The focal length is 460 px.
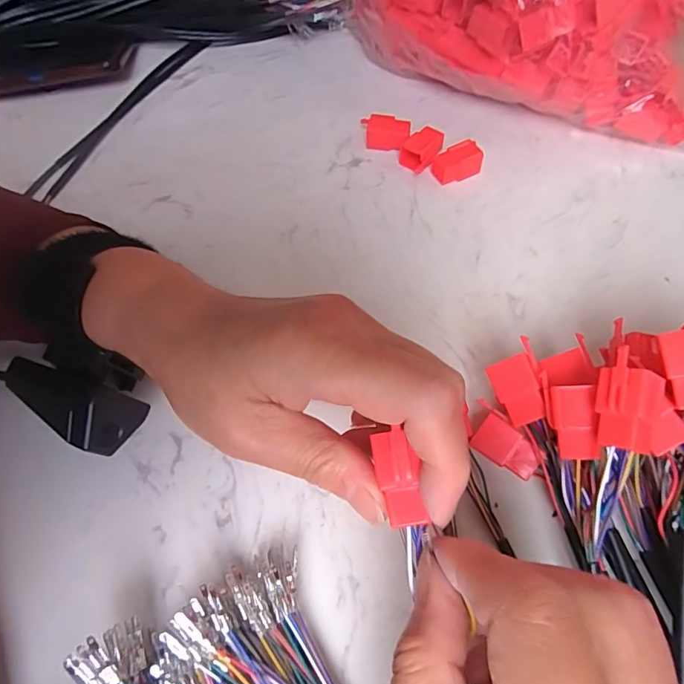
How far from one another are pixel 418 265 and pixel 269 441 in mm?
173

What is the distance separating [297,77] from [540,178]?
22.4 centimetres

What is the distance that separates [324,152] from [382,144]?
43 mm

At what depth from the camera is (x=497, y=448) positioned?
0.21 meters

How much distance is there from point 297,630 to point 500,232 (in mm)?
252

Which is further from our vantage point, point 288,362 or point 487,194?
point 487,194

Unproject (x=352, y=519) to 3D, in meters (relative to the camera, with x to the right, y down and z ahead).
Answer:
(0.005, 0.084, 0.216)

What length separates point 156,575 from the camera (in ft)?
0.68

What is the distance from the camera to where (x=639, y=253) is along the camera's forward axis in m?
0.28

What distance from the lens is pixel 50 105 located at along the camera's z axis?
402 millimetres

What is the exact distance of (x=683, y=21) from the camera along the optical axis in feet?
1.07

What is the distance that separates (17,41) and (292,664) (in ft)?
1.79

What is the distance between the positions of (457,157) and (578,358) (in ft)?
0.56

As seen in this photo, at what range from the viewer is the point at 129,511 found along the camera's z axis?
0.732 feet

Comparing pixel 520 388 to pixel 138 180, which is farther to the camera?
pixel 138 180

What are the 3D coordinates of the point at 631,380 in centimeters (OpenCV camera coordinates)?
(10.7, 1.4, 17.2)

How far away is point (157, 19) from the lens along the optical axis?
42.4cm

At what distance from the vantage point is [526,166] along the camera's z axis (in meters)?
0.33

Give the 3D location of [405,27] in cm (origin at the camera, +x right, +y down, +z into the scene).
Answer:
(4.5, -22.5, 33.7)

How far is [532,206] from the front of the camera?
1.019 feet

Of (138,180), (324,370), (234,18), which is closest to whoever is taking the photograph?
(324,370)

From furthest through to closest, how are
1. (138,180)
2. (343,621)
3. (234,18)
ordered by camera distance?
(234,18) → (138,180) → (343,621)

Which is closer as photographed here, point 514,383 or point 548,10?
point 514,383
